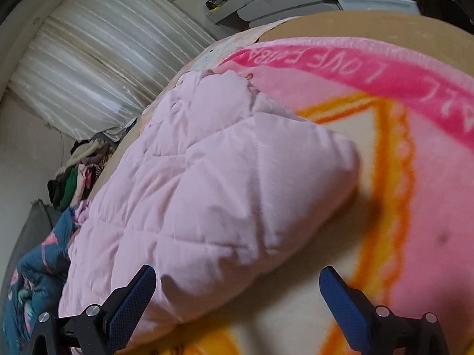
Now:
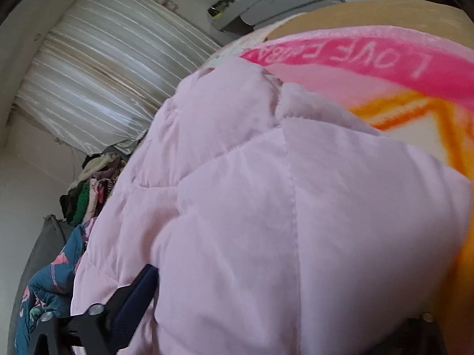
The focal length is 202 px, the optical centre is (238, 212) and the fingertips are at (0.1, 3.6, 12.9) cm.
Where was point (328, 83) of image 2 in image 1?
[300, 85]
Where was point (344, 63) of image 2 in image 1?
[316, 69]
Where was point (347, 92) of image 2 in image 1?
[312, 92]
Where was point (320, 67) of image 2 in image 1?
[297, 71]
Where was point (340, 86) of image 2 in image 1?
[308, 88]
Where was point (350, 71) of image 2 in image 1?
[319, 76]
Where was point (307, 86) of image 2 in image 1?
[282, 87]
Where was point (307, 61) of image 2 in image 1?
[287, 66]
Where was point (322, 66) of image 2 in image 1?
[299, 70]
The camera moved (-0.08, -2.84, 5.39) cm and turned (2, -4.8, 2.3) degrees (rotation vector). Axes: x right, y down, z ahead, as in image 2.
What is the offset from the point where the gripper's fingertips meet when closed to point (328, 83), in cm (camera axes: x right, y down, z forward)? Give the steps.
Match in image 1: (300, 85)
Lens distortion: too large to triangulate
Depth ≈ 16.1 cm
Right of the camera ≈ 9.3 cm
Down from the camera ≈ -13.2 cm
Offset = (right, down, depth) - fingertips = (9.3, -13.2, 16.1) - (0.1, 3.6, 12.9) = (9.2, -16.8, 3.2) cm
Between the fingers? no
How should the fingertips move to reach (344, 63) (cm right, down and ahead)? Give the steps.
Match in image 1: (316, 69)
Lens distortion: too large to triangulate
Depth ≈ 15.3 cm
Right of the camera ≈ 11.6 cm
Down from the camera ≈ -16.2 cm
Offset = (right, down, depth) - fingertips = (11.6, -16.2, 15.3) - (0.1, 3.6, 12.9) = (11.5, -19.8, 2.4) cm
Between the fingers? no
